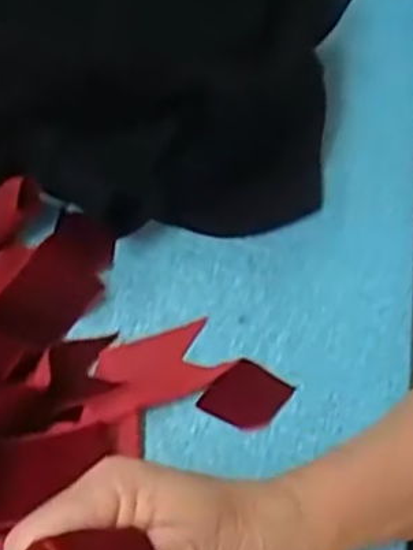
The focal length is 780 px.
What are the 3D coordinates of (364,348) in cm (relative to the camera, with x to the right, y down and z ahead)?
(7.9, 3.7, 38.6)

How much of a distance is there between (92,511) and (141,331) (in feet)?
0.483

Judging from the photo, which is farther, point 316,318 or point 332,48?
point 332,48

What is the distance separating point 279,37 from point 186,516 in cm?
27.8

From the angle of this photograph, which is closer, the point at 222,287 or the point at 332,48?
the point at 222,287

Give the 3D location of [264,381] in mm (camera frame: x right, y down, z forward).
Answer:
(28, 52, 376)

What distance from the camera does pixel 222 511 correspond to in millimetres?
270

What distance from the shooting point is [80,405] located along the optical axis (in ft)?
1.209

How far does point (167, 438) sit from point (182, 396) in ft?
0.075

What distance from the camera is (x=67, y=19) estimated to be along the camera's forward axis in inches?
16.12

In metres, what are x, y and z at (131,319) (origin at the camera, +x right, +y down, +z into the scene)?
(-0.038, 0.024, 0.401)

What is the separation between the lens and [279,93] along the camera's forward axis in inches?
17.14

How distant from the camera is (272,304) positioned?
40.4 cm

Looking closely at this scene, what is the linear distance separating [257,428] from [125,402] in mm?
65

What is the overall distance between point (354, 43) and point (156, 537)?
0.347 m

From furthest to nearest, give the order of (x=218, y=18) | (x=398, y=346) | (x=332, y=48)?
(x=332, y=48) → (x=218, y=18) → (x=398, y=346)

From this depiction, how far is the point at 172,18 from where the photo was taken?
0.413 m

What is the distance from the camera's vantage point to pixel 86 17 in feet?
1.343

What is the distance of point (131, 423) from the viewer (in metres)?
0.365

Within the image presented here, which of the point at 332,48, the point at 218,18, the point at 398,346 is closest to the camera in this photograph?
the point at 398,346

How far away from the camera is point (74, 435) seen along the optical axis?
35.6 cm

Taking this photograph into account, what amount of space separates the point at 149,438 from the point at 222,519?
0.100m

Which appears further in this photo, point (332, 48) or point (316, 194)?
point (332, 48)
